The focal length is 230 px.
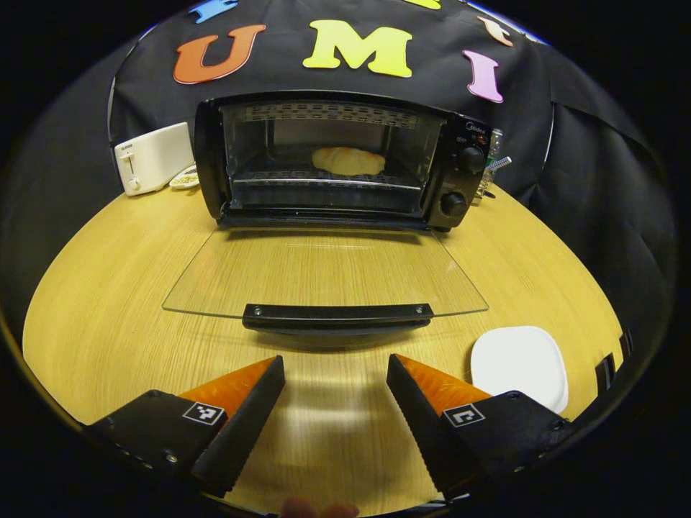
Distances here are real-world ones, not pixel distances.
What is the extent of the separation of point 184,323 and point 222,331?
0.04m

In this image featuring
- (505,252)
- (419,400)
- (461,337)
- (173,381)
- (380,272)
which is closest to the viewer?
(419,400)

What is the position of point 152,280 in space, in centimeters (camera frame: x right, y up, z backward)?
(-21.4, -2.6, -18.6)

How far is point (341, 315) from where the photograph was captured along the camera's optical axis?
0.488 ft

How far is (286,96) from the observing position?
15.9 centimetres

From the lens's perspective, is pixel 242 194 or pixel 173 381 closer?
pixel 173 381

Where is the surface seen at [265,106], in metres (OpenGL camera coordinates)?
(-0.081, 0.179, -0.176)

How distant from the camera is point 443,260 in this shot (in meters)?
0.25

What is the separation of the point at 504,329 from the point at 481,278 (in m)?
0.08

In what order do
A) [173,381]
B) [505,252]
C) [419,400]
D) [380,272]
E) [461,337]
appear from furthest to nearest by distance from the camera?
1. [505,252]
2. [380,272]
3. [461,337]
4. [173,381]
5. [419,400]

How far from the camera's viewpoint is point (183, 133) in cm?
38.0

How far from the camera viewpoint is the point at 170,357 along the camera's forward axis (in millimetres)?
129

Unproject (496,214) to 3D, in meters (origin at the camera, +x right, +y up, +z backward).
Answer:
(0.301, 0.104, -0.381)

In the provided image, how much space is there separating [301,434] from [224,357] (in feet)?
0.28

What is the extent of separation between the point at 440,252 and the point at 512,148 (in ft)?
2.44

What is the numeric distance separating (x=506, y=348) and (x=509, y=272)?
0.443 feet

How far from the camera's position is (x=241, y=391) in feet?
0.29

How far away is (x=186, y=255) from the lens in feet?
0.73

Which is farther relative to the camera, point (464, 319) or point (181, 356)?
point (464, 319)

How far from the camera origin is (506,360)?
14.9 centimetres

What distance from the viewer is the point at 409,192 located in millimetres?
260

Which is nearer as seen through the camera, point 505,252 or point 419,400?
point 419,400

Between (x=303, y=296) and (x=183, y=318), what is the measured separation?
116 millimetres
